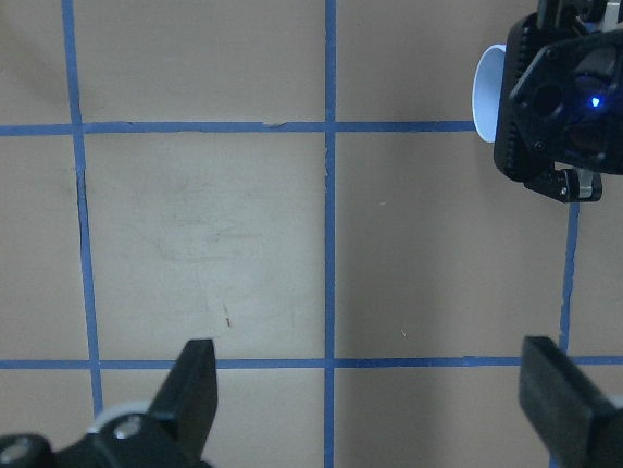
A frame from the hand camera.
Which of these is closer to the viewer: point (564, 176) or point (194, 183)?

point (564, 176)

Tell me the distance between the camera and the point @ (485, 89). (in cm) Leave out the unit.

42.8

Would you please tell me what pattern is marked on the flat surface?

Blue lines cross the surface to form a grid of large rectangles.

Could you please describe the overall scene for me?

The camera looks down on a pale, slightly scuffed surface marked with blue lines. Dark gripper fingers reach in from the lower left and lower right, and a black device with a small glowing blue light is at the upper right, next to a white rounded item. The middle of the surface is clear of objects.

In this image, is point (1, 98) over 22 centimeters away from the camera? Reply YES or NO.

YES

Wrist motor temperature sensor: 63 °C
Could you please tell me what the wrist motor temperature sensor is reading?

The wrist motor temperature sensor reads 63 °C.

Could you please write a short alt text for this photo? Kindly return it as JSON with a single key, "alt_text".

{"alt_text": "View from above of a pale surface divided by blue lines into a grid, with dark gripper parts at the lower corners and a black device at the upper right."}

